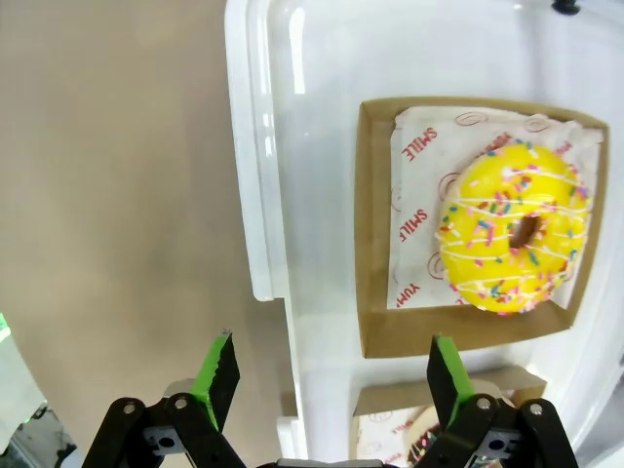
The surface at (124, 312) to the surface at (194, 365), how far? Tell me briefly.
Straight line: 6.2cm.

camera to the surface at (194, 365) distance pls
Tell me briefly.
It's roughly 23.2cm from the lens.

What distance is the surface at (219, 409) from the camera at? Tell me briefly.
Depth: 11.5cm.

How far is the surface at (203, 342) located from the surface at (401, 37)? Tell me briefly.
About 21.5cm, straight-line.

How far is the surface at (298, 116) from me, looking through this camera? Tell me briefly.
The depth is 16.3cm.

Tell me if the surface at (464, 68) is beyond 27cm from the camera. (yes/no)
no

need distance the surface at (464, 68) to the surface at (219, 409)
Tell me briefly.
I get 18.7cm.

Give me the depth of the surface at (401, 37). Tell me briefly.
It's roughly 14.6cm from the lens.

